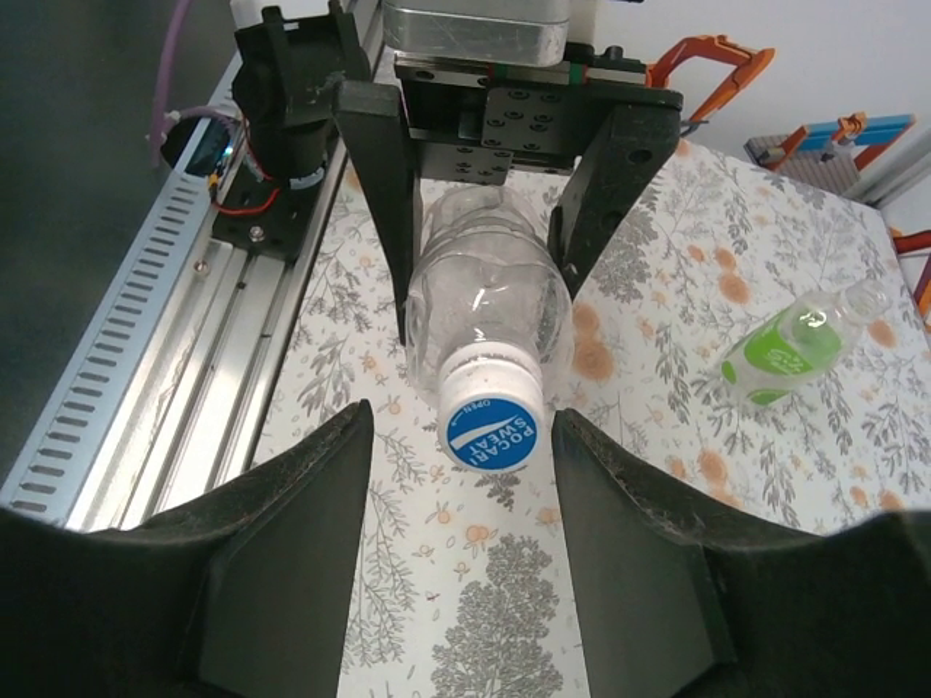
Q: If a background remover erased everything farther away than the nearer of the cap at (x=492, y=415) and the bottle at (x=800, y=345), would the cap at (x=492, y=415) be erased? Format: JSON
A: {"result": "no"}
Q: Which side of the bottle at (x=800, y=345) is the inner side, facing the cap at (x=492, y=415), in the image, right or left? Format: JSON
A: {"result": "left"}
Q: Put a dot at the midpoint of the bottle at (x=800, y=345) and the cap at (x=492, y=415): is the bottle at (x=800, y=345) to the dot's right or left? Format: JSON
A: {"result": "right"}
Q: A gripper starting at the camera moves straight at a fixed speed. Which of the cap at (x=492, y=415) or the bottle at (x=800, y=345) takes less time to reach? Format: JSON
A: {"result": "the cap"}
